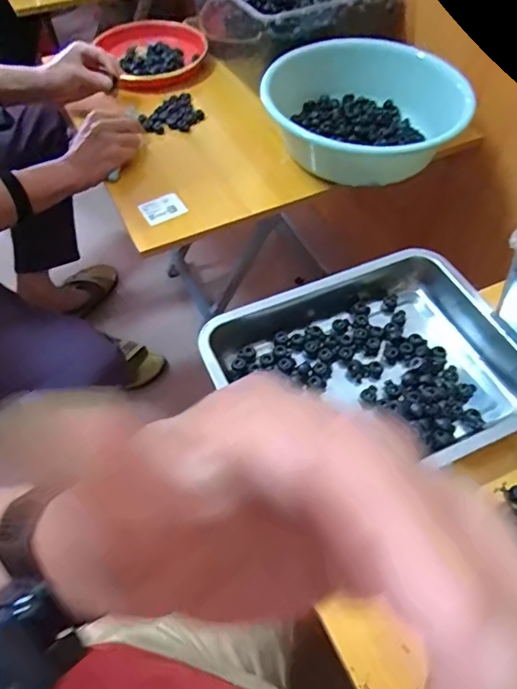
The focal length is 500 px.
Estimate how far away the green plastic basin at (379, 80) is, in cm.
77.8
